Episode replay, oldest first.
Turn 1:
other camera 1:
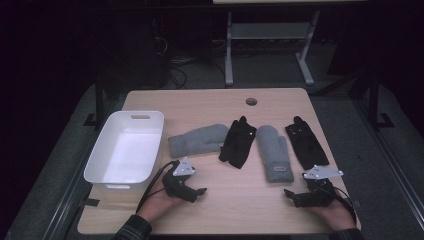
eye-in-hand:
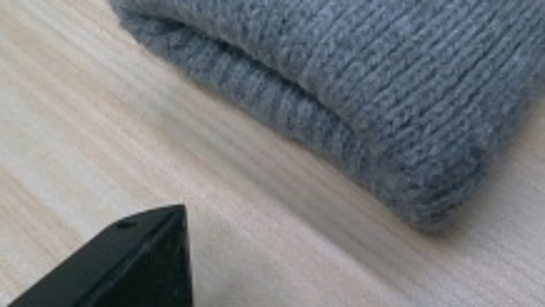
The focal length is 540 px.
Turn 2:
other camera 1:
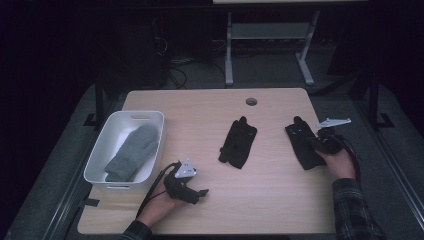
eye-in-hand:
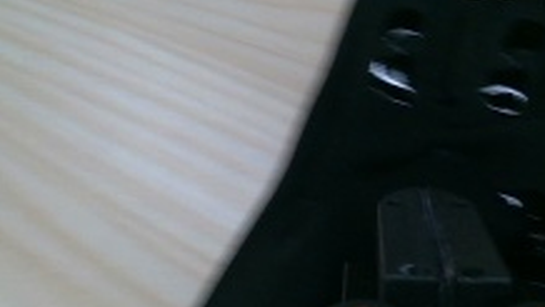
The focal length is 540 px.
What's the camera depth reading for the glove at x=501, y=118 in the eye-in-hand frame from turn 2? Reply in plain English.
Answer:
Somewhere near 5.1 inches.
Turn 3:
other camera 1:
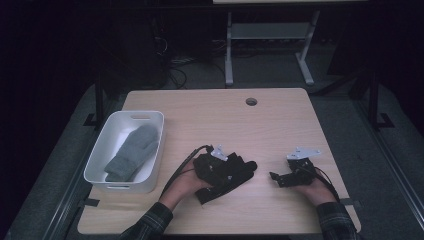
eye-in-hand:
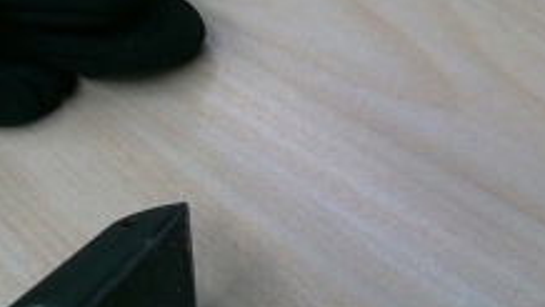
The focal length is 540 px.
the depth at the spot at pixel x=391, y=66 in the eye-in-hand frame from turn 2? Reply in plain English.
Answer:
Maybe 6.0 inches.
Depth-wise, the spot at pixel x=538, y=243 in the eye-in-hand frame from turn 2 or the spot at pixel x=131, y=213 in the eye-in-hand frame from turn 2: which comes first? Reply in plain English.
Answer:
That would be the spot at pixel x=538, y=243 in the eye-in-hand frame from turn 2.
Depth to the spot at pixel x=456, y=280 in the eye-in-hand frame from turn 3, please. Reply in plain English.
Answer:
It's 3.9 inches away.
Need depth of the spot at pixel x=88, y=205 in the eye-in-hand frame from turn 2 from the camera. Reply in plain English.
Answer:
About 6.1 inches from the camera.
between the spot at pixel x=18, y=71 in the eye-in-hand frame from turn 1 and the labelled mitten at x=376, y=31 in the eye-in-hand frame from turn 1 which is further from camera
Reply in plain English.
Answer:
Looks like the spot at pixel x=18, y=71 in the eye-in-hand frame from turn 1.
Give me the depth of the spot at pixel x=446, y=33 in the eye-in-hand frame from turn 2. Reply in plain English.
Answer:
Depth: 6.2 inches.
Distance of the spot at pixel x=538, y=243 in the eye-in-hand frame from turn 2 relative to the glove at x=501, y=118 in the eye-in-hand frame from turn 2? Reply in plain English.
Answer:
I get 1.4 inches.
